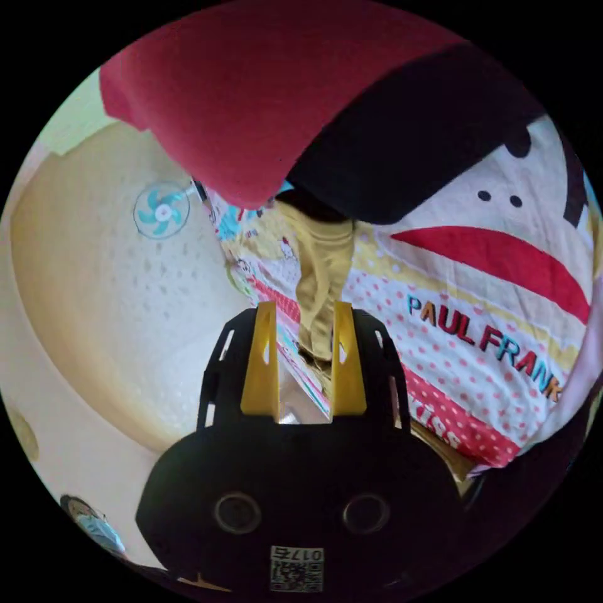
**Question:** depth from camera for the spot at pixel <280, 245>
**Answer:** 0.355 m

